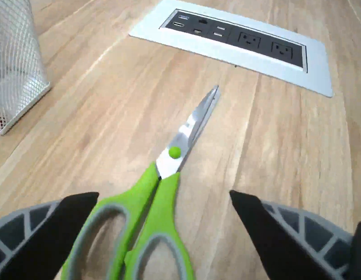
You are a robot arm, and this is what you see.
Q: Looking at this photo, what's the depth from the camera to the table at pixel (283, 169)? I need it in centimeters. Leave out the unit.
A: 17.4
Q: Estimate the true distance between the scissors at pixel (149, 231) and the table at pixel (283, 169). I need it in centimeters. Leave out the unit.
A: 11.5
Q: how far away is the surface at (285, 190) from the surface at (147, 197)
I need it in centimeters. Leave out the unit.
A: 10.4
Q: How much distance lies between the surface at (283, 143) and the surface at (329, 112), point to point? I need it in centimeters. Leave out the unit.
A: 7.6
